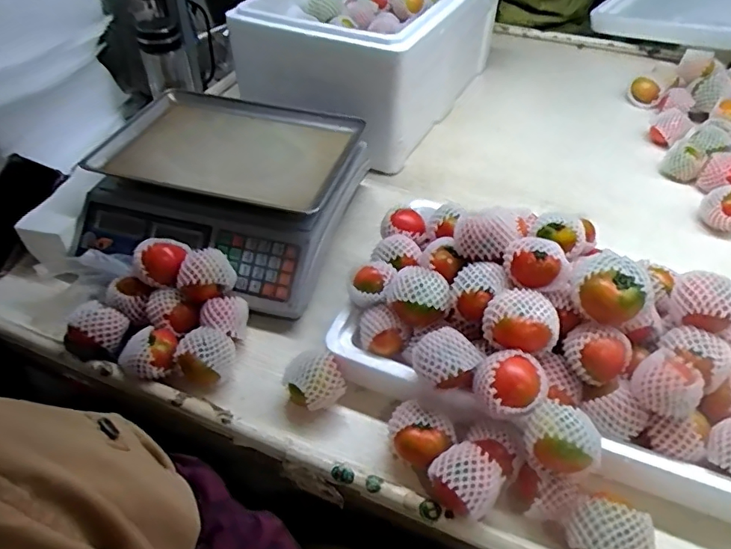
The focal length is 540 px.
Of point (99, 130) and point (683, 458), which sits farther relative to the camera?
point (99, 130)

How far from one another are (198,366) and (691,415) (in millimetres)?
498

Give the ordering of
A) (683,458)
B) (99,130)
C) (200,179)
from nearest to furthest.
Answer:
(683,458) → (200,179) → (99,130)

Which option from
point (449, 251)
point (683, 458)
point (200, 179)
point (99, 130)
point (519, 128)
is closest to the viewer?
point (683, 458)

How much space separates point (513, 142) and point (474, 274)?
0.529 m

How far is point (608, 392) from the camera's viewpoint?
528mm

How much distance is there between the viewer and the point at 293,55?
889 millimetres

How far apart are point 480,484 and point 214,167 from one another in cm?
57.5

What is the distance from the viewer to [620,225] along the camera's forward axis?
2.762ft

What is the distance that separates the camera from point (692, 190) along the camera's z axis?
2.939 ft

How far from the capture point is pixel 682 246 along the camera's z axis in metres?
0.807

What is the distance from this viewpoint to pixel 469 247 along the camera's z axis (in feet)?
1.952

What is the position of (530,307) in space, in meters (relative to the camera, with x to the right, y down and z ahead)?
(0.161, 0.032, 0.525)

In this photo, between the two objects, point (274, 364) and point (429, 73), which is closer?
point (274, 364)

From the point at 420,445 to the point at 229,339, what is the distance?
24.7cm

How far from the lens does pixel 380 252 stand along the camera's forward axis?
64.8 centimetres

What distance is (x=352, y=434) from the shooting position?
57.8cm

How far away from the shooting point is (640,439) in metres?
0.518

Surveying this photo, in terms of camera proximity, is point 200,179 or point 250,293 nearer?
point 250,293

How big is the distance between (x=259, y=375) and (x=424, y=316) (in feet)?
0.667

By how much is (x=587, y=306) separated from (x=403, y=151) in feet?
1.598

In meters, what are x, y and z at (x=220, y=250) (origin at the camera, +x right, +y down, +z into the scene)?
(-0.182, -0.030, 0.676)

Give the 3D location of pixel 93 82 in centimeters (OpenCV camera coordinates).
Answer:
(-43.2, -30.5, 85.5)
